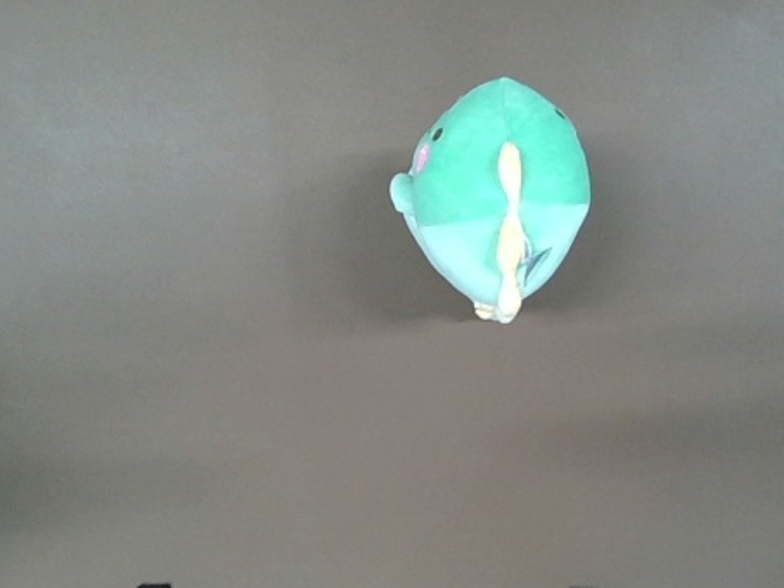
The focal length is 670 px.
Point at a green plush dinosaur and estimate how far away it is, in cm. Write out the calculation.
Pixel: (492, 198)
Endpoints: (432, 262), (569, 125)
Apparent size = √((569 - 432)² + (262 - 125)²) = 194 px
True size ≈ 10.9 cm
Distance = focal length · true size / apparent size = 670 · 10.9 / 194 = 37.6 cm
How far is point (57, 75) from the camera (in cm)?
51.9
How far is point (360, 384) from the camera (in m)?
0.572
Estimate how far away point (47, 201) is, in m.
0.542
